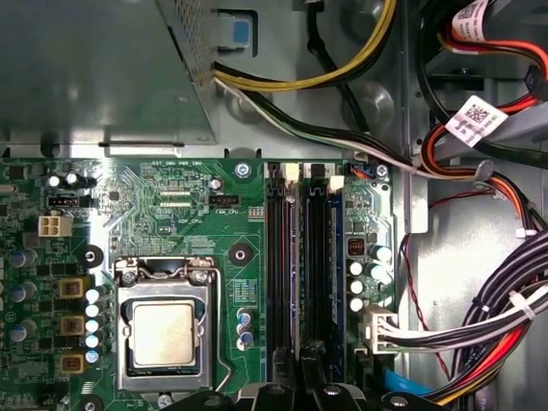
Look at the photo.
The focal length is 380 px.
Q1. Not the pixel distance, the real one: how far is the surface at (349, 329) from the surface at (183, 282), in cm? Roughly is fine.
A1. 9 cm.

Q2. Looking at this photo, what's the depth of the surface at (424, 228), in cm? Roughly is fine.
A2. 21 cm.

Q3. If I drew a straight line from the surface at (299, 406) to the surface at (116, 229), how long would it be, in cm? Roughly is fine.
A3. 13 cm.

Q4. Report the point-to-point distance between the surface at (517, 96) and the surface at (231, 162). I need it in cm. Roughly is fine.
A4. 17 cm.

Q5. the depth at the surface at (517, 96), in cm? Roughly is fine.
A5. 22 cm.

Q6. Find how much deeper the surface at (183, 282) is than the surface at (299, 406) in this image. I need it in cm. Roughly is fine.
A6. 8 cm.

